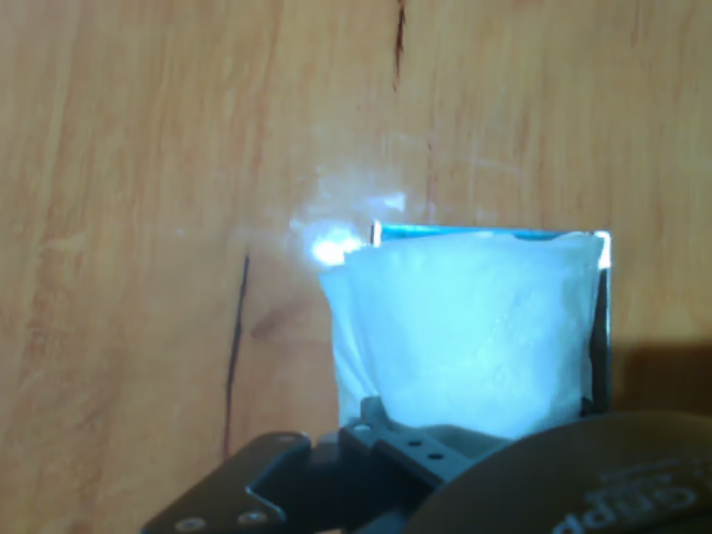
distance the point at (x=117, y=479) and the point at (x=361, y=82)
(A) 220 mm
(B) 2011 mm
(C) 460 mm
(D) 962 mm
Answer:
(A)
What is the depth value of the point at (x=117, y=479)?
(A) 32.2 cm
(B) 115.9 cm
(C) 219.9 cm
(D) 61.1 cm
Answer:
(A)
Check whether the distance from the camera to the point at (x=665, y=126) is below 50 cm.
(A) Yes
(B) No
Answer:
(A)
